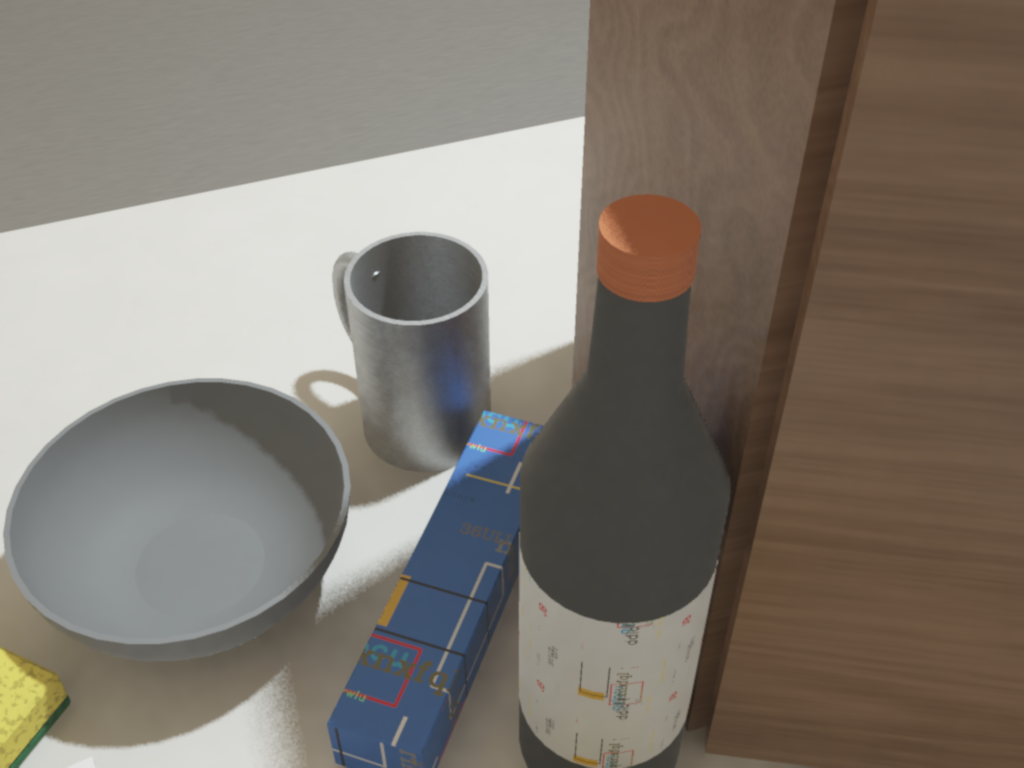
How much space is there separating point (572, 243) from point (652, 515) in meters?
0.446

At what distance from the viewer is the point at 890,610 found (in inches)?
18.19

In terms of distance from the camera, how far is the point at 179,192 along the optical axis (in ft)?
7.889

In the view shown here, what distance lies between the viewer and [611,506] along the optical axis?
0.402 m

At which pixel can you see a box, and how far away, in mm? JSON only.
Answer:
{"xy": [439, 611], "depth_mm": 572}

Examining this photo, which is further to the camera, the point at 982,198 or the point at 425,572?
the point at 425,572

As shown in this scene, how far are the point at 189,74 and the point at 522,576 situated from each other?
2490 millimetres

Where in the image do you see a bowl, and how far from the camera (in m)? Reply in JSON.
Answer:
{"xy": [179, 518], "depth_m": 0.654}

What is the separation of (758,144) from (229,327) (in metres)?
0.478

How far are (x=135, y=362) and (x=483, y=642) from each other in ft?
0.995

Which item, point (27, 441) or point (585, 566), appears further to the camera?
point (27, 441)

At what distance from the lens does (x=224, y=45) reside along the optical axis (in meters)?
2.805

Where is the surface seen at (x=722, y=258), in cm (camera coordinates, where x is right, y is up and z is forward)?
(7.2, 4.3, 41.0)

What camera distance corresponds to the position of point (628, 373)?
1.239 feet

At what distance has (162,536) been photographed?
64.6 cm

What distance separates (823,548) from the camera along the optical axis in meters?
0.441

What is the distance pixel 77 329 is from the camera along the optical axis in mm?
767

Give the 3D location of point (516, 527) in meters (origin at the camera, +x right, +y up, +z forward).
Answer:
(0.002, -0.072, 0.607)

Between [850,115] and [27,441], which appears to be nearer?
[850,115]
